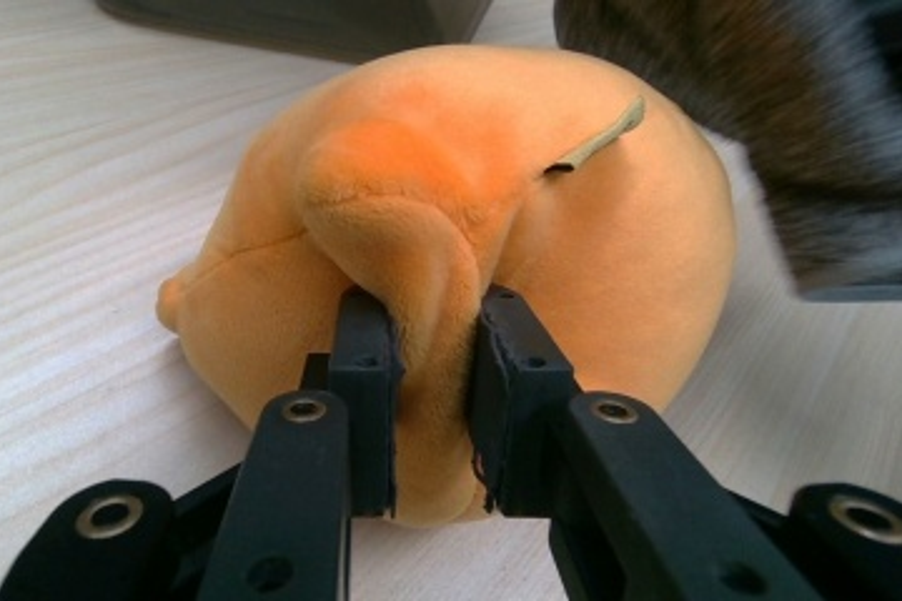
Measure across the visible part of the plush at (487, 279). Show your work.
Actual size ≈ 11.1 cm
Endpoints: (259, 133), (670, 397)
Size in the image = √((670 − 259)² + (397 − 133)²) = 488 px
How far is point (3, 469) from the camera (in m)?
0.135
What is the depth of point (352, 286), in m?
0.105
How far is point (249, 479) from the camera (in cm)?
6.0
